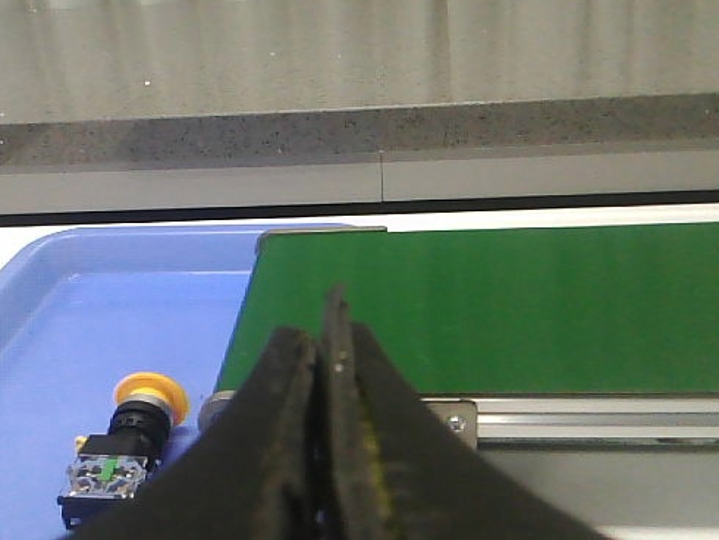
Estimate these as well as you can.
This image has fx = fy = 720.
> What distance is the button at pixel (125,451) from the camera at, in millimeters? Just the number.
342
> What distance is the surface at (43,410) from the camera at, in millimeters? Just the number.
409
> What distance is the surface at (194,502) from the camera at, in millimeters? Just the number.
70
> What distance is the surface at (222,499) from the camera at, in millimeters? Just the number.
71
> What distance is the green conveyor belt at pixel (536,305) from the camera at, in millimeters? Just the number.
362
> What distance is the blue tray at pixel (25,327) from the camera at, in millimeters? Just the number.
480
